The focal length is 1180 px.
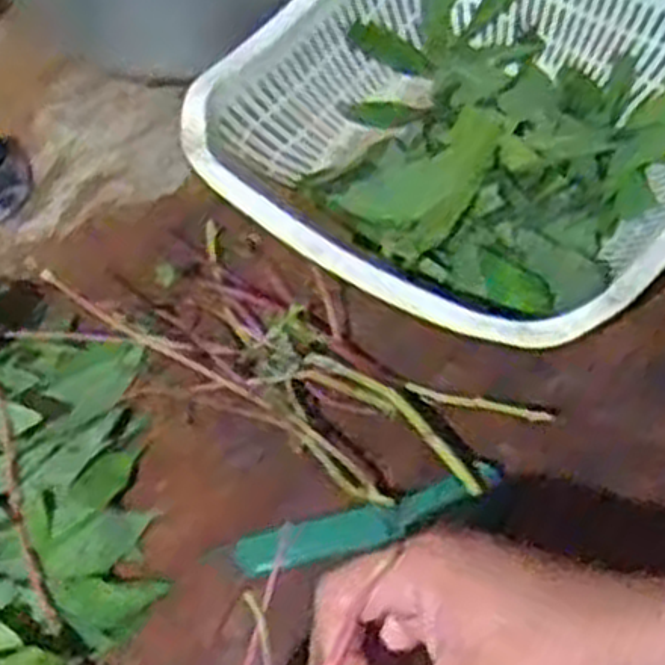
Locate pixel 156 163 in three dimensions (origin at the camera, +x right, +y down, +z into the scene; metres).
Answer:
(-0.116, -0.111, 0.778)

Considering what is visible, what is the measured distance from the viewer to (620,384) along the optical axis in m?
0.662

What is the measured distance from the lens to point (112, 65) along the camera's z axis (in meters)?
0.798

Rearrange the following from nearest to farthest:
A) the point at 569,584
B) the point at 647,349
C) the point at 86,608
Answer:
the point at 569,584 → the point at 86,608 → the point at 647,349

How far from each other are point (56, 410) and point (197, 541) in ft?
0.369

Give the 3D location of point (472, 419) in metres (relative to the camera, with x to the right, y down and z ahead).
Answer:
(0.077, 0.048, 0.653)

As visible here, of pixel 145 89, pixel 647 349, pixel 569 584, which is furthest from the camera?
pixel 145 89

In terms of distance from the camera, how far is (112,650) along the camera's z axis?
0.603 m

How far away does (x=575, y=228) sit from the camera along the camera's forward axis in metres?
0.680

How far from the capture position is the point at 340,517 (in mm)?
621

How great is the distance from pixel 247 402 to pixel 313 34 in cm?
25.1

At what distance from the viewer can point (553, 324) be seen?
1.904 ft

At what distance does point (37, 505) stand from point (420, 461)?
0.661 ft

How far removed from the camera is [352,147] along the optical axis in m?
0.765

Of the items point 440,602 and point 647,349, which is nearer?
point 440,602

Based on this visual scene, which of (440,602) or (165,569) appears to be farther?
(165,569)

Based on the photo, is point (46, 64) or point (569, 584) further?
point (46, 64)

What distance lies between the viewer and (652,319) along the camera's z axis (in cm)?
68.8

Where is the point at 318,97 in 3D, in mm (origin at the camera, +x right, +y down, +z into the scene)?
(-9, -151, 756)

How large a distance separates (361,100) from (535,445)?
264mm

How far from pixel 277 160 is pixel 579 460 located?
258mm

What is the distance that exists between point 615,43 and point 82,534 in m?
0.442

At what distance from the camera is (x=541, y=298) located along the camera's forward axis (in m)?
0.645
